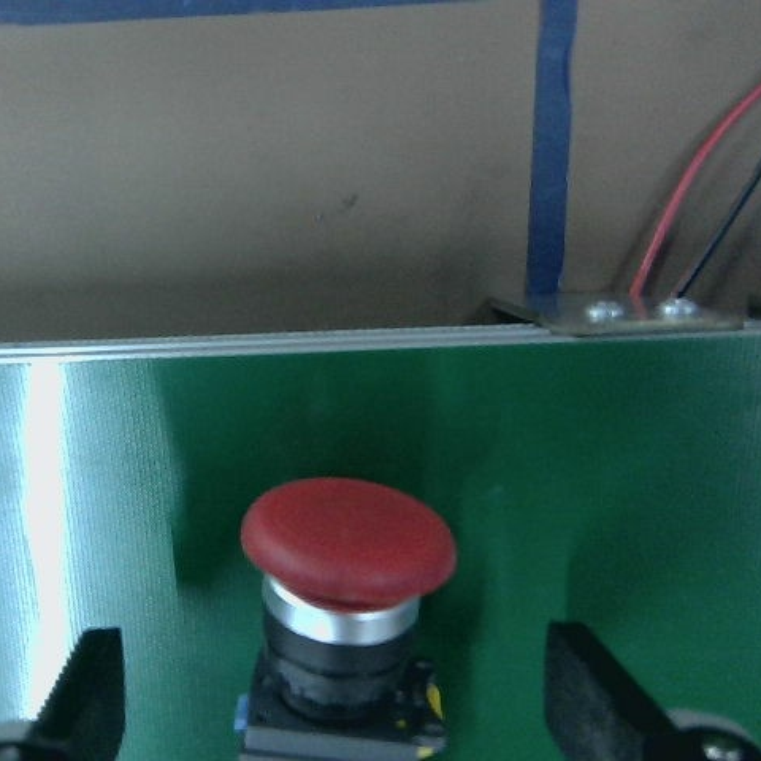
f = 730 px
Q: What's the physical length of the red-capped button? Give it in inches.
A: 1.6
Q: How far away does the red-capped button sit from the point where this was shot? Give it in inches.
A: 5.1
